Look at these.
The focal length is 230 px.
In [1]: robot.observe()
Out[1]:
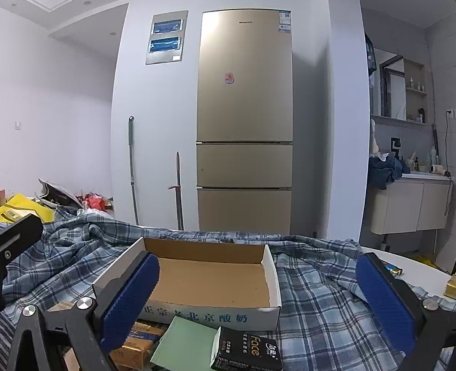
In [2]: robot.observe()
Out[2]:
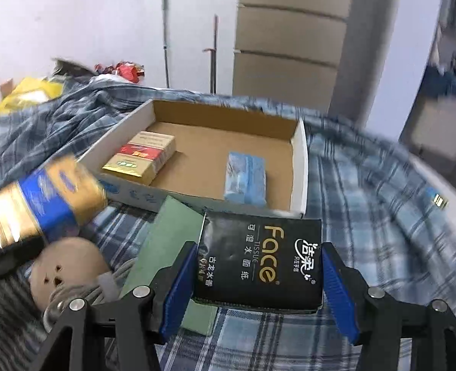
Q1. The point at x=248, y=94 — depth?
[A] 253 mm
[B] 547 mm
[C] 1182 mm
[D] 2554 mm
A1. C

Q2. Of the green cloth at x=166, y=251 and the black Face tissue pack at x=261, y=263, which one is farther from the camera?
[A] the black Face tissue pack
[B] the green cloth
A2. B

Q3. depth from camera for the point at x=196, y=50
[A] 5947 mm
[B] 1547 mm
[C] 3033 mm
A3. B

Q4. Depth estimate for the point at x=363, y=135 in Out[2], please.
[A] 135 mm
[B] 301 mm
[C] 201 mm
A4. B

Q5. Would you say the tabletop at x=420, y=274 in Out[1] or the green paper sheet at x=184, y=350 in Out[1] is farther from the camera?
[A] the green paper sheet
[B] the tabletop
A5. B

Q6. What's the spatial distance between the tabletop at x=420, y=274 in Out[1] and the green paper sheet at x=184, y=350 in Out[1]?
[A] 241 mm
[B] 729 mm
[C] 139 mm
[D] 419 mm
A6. D

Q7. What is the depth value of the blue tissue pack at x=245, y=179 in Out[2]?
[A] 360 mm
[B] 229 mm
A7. B

